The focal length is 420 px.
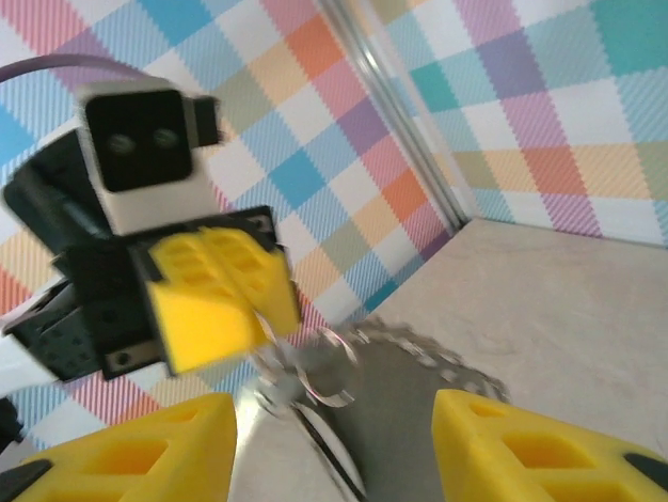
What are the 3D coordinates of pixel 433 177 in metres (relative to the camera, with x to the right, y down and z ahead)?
(0.215, -0.158, 0.911)

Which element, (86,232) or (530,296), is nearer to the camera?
(86,232)

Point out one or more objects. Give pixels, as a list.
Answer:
- hoop [334, 401]

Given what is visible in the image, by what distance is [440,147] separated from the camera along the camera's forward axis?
84.9 centimetres

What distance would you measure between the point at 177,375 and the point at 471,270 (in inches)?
27.51

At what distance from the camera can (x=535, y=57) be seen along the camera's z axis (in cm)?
54.1

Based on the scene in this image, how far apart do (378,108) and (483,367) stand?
1.763 ft

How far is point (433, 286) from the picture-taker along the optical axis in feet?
2.63

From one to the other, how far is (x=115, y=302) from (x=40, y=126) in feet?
2.05

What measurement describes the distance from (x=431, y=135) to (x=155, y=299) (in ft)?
2.57

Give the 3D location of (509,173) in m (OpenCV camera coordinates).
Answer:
(0.305, -0.134, 0.733)

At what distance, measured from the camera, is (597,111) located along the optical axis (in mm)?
525

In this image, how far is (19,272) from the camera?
668 millimetres

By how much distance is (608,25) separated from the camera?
44.9cm

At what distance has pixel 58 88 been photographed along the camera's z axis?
0.64 metres

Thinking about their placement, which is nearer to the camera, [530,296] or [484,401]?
[484,401]

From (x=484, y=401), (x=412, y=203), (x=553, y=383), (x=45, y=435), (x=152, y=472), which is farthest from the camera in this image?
(x=412, y=203)

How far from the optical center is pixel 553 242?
2.321 ft
